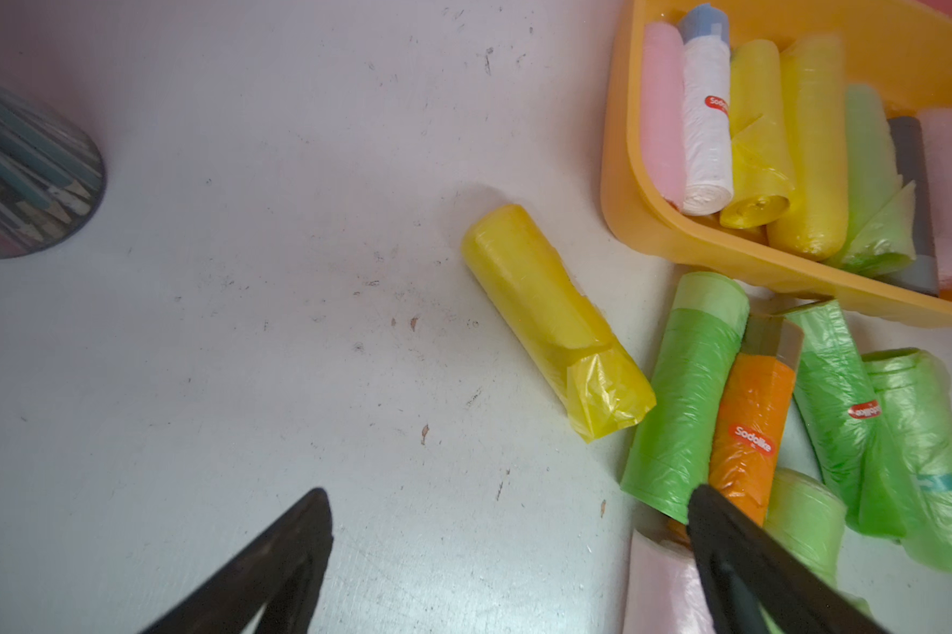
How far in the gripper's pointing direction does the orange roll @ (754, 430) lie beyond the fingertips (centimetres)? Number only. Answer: 10.1
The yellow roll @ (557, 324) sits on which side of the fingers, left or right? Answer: right
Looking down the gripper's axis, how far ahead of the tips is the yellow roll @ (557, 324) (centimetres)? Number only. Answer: 11.3
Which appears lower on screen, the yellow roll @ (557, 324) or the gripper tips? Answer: the gripper tips
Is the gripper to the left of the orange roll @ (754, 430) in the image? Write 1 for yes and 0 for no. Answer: 1
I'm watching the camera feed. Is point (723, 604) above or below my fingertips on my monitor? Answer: below
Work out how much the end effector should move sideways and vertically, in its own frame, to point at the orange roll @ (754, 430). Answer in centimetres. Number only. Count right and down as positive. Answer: (15.1, 7.5)
